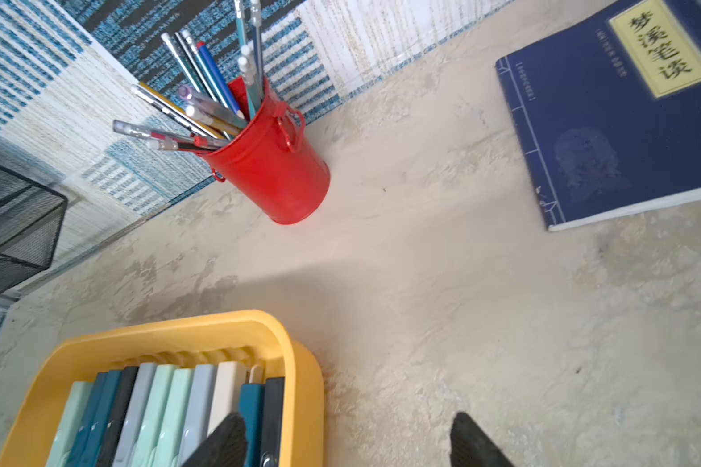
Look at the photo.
Tell me how much farther the gripper must advance to line up with the dark blue book. (Unit: metres) Round it. Reply in plain English.
0.17 m more.
Tell me how much farther the gripper must advance to line up with the yellow label. (Unit: metres) Round it. Reply in plain English.
0.21 m more.
The yellow label left of the gripper?
Nope.
What side-to-side motion aligns the claw with the dark blue book, in metres? Round it. Reply in plain English.
0.20 m right, roughly.
